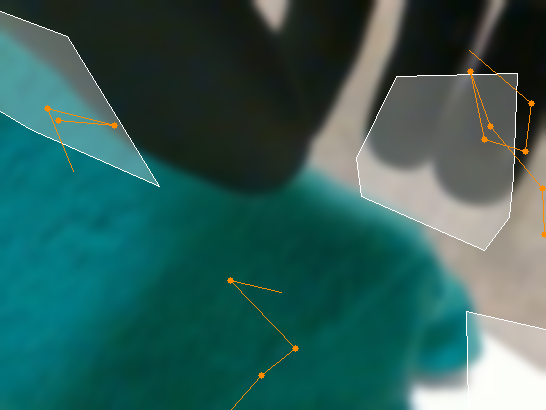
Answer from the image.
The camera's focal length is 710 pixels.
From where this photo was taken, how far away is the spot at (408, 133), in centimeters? 13.8cm
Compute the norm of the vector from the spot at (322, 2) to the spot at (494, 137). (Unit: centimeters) 4.5cm
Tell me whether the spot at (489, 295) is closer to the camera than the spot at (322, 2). no
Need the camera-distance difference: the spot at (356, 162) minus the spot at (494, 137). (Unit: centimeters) 41.6cm
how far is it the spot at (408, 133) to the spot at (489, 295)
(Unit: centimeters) 36.1cm
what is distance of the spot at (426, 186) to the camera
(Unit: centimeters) 50.3cm
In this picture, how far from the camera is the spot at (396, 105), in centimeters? 13.9cm
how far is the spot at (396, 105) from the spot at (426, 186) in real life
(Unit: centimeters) 37.5cm
